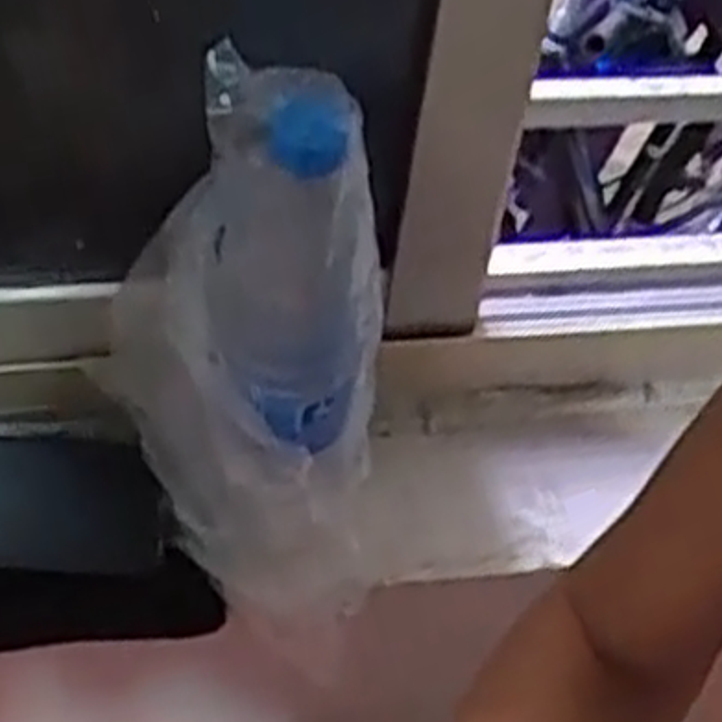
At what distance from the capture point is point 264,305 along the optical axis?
0.560 m

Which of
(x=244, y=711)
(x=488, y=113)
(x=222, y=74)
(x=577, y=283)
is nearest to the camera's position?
(x=222, y=74)

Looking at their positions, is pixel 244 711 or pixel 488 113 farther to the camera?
pixel 244 711

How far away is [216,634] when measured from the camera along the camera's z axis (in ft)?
2.026

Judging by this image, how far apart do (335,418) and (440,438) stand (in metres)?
0.118

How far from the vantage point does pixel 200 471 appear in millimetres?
624

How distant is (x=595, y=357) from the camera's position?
2.350ft

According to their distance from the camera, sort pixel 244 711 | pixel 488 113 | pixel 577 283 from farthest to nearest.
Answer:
1. pixel 577 283
2. pixel 244 711
3. pixel 488 113

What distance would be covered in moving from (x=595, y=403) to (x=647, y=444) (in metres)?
0.035

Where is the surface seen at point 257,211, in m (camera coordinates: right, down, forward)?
(-0.041, -0.058, 0.543)

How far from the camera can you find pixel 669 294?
2.849 ft

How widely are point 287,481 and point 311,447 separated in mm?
19

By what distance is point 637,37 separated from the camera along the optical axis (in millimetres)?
1417

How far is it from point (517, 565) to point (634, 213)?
59.68 inches

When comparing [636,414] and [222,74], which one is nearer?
[222,74]

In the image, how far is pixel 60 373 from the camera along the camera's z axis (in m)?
0.644

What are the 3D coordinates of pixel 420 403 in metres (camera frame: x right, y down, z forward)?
(0.030, 0.022, 0.702)

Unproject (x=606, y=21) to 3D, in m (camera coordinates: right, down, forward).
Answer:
(0.230, -0.316, 1.352)

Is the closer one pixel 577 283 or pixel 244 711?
pixel 244 711

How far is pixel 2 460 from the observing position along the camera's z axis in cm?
66.2

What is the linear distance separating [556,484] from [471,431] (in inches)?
2.04

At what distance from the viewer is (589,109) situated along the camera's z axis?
77.7 centimetres

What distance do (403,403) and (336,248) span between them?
172 mm
